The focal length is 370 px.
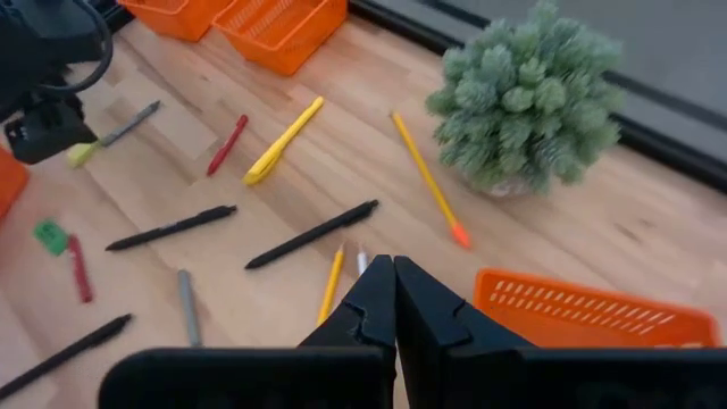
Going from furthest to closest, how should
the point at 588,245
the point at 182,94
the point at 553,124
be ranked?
the point at 182,94
the point at 588,245
the point at 553,124

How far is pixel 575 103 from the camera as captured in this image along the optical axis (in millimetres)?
253

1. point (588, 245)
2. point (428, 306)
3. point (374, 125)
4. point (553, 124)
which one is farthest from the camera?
point (374, 125)

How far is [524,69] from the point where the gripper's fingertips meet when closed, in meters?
0.213

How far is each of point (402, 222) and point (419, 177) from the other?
5.3 cm

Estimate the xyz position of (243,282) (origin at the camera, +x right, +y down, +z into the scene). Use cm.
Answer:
(-11.2, 7.3, 35.4)

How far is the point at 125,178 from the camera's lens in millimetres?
433

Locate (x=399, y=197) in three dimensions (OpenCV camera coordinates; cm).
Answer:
(3.9, -1.0, 37.3)

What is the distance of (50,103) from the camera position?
1.041ft

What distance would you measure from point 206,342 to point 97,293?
13.7cm

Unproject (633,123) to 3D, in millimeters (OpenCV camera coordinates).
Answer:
(263, -81, 352)

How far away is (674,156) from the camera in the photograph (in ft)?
1.098

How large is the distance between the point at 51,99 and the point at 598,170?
0.505 metres

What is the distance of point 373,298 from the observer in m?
0.077

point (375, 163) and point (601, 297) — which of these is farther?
point (375, 163)

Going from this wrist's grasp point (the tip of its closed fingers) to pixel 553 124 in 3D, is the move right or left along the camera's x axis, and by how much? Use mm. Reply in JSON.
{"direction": "right", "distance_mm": 123}

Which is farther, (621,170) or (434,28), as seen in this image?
(434,28)

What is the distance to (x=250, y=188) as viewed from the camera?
40.3cm

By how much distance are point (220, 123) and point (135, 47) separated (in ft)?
0.760

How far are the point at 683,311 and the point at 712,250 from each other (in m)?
0.115

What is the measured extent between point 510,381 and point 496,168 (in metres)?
0.260

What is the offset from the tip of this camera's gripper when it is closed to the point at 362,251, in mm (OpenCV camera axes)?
(-8, 24, 243)

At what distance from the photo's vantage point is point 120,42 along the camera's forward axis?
0.555 meters

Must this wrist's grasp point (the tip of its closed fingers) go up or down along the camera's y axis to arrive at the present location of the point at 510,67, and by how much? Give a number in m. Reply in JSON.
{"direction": "up", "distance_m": 0.117}

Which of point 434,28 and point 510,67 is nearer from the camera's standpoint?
point 510,67

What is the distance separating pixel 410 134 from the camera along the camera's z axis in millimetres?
406

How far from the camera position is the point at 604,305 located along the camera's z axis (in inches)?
10.35
